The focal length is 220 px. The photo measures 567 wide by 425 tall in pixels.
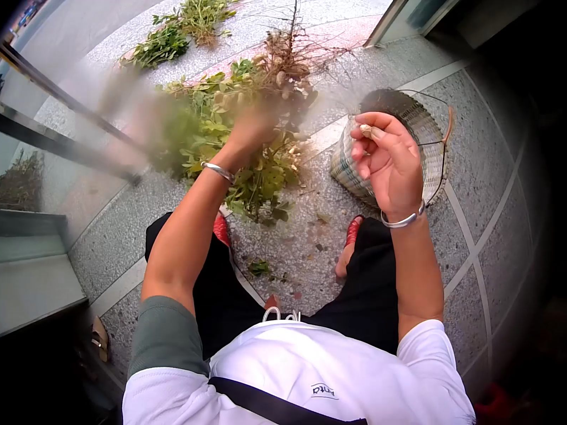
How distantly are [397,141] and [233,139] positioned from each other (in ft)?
0.712

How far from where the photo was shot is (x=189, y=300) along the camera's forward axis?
0.834 ft

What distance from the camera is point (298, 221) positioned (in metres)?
0.768

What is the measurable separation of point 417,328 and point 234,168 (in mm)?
366

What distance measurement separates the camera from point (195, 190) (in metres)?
0.270

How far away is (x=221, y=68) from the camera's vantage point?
2.481 ft

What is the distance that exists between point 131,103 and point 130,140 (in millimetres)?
214

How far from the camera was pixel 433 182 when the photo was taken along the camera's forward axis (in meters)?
0.600

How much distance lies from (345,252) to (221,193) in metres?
0.545

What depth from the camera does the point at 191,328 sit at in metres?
0.213

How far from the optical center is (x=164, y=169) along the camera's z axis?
0.719 meters

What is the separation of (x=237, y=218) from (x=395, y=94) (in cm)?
67.9

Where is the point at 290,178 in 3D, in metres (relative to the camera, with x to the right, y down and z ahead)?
(0.016, -0.072, 0.455)

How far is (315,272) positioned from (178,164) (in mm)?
645

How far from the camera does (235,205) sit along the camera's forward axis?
0.495 metres

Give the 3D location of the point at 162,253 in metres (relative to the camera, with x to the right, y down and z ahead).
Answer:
(-0.154, 0.052, 0.243)

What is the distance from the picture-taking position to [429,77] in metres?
0.884

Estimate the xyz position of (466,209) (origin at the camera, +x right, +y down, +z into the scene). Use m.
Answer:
(0.974, -0.015, 0.853)
